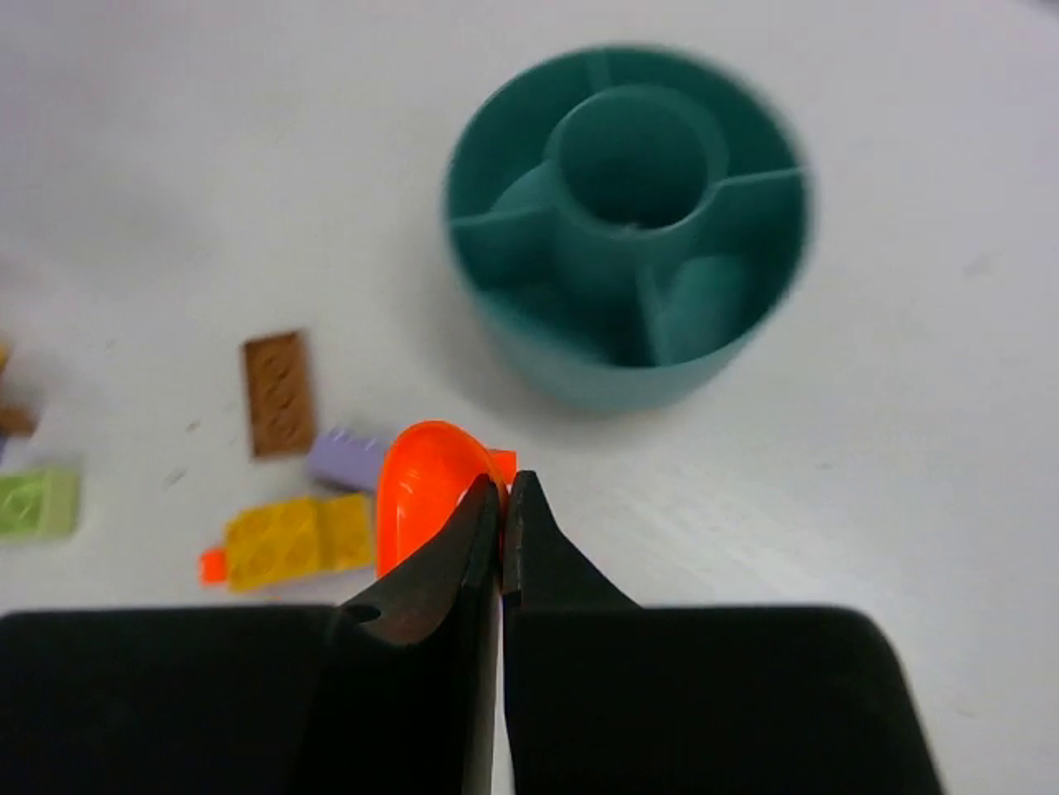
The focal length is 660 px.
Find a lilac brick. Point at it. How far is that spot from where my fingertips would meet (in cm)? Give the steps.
Where the fingertips would meet: pixel (510, 487), depth: about 14.9 cm
Lilac brick: pixel (343, 459), depth: about 30.3 cm
Forward = object depth - fingertip depth = 30.3 - 14.9 = 15.4 cm
Right of the fingertips: about -8.3 cm
Down from the fingertips: about 0.7 cm
Distance = sqrt(forward^2 + right^2 + down^2) = sqrt(15.4^2 + (-8.3)^2 + 0.7^2) = 17.5 cm
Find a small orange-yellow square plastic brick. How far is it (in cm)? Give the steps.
Pixel: (273, 539)
Edge pixels: (265, 507), (281, 580)
Apparent span = sqrt((281 - 265)^2 + (580 - 507)^2) = 75 px
Physical span: about 3.1 cm
Distance = focal length * physical span / apparent span = 660 * 3.1 / 75 = 27.3 cm
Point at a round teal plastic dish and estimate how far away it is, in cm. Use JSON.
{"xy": [626, 191], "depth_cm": 30.1}
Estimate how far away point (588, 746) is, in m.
0.030
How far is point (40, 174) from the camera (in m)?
0.385
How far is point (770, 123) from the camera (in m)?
0.270
